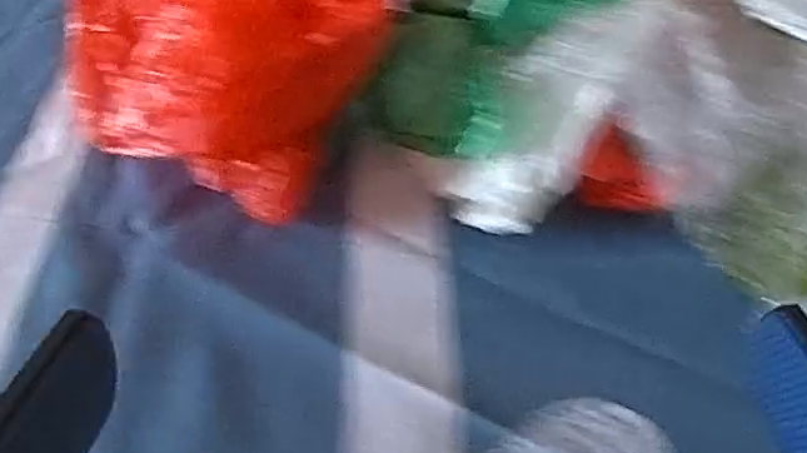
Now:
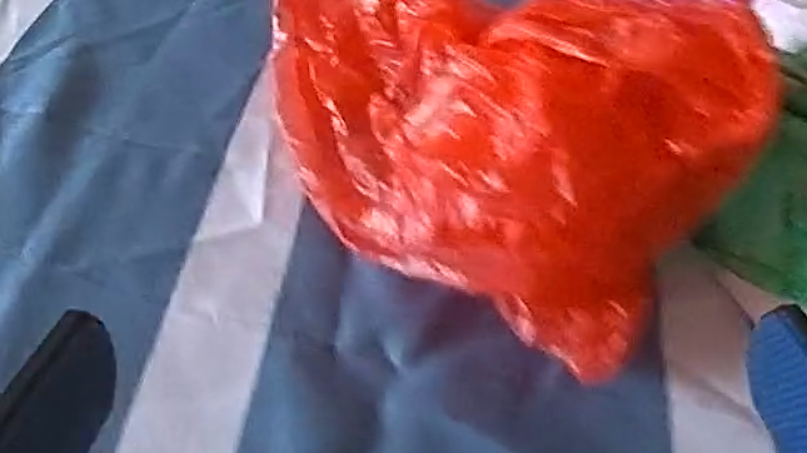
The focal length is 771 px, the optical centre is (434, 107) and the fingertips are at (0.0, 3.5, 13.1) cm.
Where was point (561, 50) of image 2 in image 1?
out of view
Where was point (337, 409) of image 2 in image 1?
[94, 263]
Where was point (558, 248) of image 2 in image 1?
[221, 114]
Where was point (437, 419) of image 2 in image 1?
[167, 265]
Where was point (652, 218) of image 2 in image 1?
[293, 88]
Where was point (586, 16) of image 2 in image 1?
out of view
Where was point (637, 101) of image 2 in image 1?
[286, 11]
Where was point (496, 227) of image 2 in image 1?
[181, 105]
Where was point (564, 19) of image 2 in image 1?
out of view
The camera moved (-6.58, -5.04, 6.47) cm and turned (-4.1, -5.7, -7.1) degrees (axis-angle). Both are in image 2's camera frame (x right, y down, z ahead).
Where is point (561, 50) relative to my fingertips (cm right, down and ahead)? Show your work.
Match in image 1: out of view, so can't triangulate
Depth ≈ 18.5 cm
Right of the camera = (x − centre x) × depth ÷ focal length = (561 − 434) × 18.5 ÷ 771 = 3.0 cm
Down from the camera = (y − centre y) × depth ÷ focal length = (50 − 107) × 18.5 ÷ 771 = -1.4 cm
Offset = (right, down, depth) − fingertips = (3.0, -1.4, 18.5) − (0.0, 3.5, 13.1) = (3.0, -4.9, 5.4) cm
Is that point where the fingertips would close? no
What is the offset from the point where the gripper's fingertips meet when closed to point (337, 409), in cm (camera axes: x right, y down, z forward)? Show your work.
Match in image 1: (94, 263)
Lens distortion: large, but it mostly cancels out here
Corrected for the turn = (94, 263) rotated by (4.1, 5.7, 7.1) degrees = (172, 165)
Parallax in y = 165 − 409 = -244 px
Pixels from centre = 165 − 107 = 58 px
Depth = (focal length × move down − pixels from centre × move ahead) ÷ parallax = (771 × (-5.04) − 58 × 6.47) ÷ (-244) = (-3885.84 − 375.26) ÷ (-244) = -4261.1 ÷ (-244) = 17.5 cm
Right of the camera ≈ -2.4 cm
Down from the camera ≈ 7.3 cm
Offset = (right, down, depth) − fingertips = (-2.4, 7.3, 17.5) − (0.0, 3.5, 13.1) = (-2.4, 3.8, 4.4) cm
Is that point where the fingertips would close? no
